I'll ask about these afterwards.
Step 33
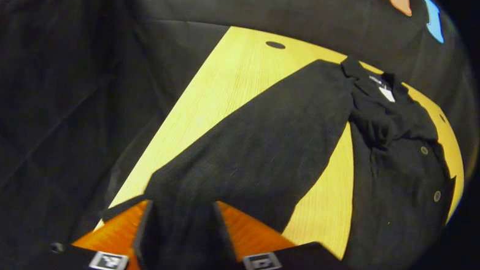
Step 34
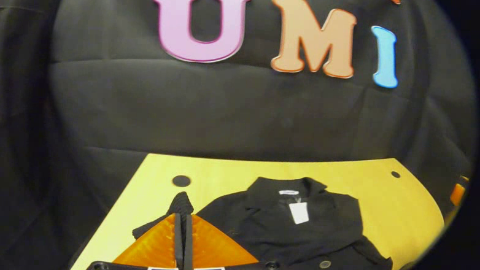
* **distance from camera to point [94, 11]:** 16.4 inches
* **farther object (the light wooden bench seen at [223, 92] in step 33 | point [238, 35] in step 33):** point [238, 35] in step 33
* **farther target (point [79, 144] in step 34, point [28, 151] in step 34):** point [79, 144] in step 34
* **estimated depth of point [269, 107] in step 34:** 25.3 inches
